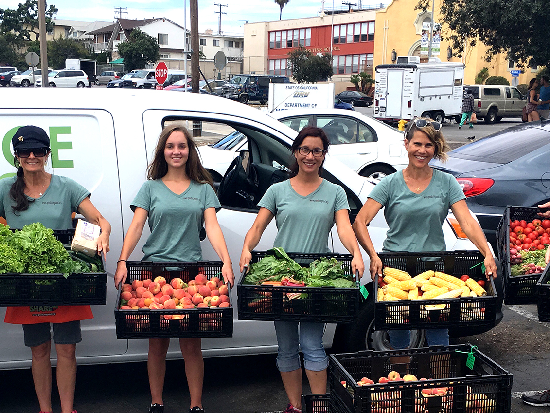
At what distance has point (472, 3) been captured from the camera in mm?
25388

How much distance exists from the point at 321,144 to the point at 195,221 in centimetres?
88

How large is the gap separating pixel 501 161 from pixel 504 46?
69.6 feet

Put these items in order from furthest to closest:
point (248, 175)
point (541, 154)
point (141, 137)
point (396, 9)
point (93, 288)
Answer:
point (396, 9)
point (541, 154)
point (248, 175)
point (141, 137)
point (93, 288)

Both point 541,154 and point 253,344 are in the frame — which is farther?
point 541,154

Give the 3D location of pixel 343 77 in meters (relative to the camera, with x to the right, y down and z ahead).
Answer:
(6.88, -13.10, 67.97)

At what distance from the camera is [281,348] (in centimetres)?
402

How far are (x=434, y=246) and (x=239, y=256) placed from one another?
1260 millimetres

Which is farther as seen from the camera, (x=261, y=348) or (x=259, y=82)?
(x=259, y=82)

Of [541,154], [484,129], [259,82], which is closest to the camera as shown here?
[541,154]

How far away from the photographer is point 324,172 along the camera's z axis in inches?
176

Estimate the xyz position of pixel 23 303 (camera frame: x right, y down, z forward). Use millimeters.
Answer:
(-1367, 527, 3515)

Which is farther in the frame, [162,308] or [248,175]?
[248,175]

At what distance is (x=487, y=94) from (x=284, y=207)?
31.9m

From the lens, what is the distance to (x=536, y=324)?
20.8 feet

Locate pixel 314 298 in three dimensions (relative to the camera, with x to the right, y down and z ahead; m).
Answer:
(0.21, 0.49, 3.58)

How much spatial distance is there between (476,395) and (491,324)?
857 mm

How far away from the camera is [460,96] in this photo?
30125mm

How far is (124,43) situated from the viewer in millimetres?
65811

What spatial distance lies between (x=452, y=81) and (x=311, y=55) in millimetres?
30416

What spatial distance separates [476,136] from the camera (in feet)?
84.0

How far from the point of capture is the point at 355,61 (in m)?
66.8

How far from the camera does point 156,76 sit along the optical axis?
21.6 m
